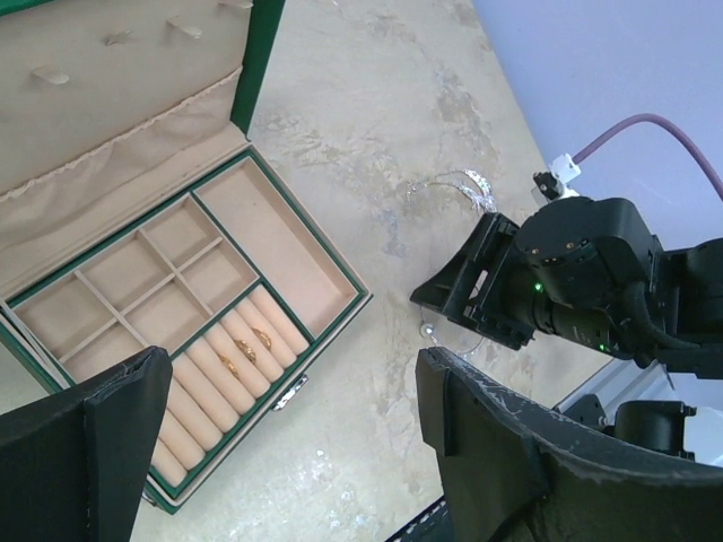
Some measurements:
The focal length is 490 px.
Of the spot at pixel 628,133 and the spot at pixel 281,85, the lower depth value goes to the spot at pixel 281,85.
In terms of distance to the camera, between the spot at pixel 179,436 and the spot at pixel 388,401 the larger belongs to the spot at pixel 388,401.
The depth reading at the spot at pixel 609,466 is 0.06 m.
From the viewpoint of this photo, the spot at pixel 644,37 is 0.67 m away.
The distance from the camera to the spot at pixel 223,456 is 0.31 m.
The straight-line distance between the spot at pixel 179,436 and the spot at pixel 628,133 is 0.71 m.
